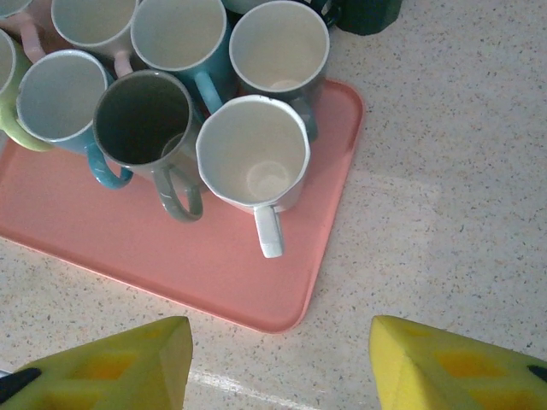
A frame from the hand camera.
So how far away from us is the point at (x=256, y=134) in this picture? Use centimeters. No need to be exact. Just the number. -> 29
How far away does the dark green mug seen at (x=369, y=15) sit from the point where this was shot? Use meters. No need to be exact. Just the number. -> 0.34
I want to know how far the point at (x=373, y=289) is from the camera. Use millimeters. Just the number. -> 327
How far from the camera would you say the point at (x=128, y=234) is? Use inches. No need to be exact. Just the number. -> 14
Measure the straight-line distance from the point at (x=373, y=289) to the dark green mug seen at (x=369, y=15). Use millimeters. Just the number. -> 279
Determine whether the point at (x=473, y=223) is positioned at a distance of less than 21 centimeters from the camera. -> no
